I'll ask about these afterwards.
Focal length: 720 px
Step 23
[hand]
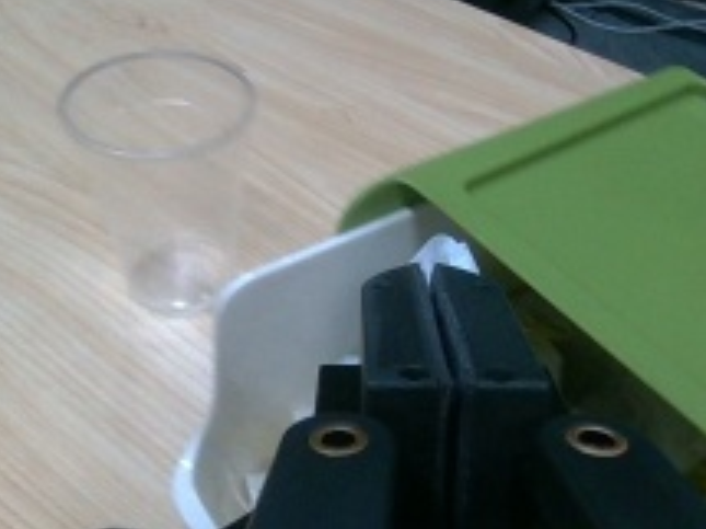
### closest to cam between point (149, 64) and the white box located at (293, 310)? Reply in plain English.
That would be the white box located at (293, 310).

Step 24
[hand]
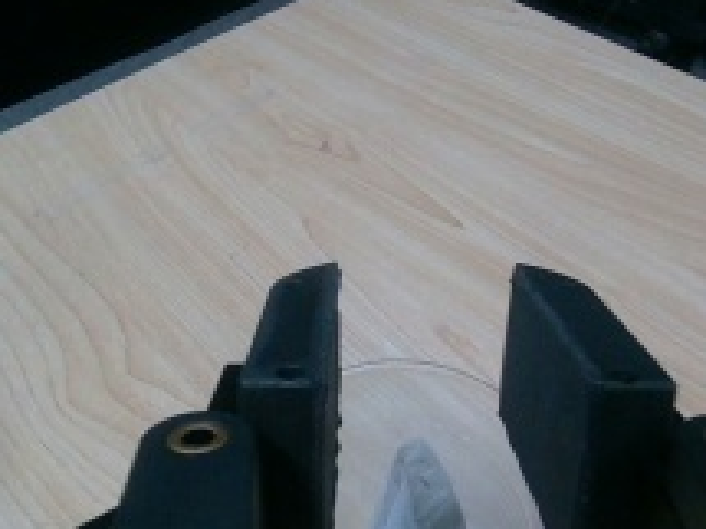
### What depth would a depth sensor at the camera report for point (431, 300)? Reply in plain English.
The depth is 12.2 inches.

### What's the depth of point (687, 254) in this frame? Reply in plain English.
Point (687, 254) sits about 12.8 inches away.

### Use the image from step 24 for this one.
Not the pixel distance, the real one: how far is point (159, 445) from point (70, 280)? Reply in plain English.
Looks like 11.0 inches.

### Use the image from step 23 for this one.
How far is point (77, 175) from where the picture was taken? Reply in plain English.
14.8 inches.

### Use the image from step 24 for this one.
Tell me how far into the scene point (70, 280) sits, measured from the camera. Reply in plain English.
Roughly 12.8 inches from the viewpoint.

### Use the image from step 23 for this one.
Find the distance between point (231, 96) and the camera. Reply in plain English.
That's 11.2 inches.

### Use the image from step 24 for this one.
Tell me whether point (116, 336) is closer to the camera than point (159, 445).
no

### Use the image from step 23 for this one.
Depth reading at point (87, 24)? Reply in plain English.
Approximately 19.4 inches.

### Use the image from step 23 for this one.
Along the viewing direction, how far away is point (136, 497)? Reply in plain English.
Around 9.8 inches.

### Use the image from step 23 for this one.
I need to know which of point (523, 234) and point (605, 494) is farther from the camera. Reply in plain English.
The more distant is point (523, 234).

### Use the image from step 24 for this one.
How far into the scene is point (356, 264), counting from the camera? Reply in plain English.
Approximately 12.9 inches.

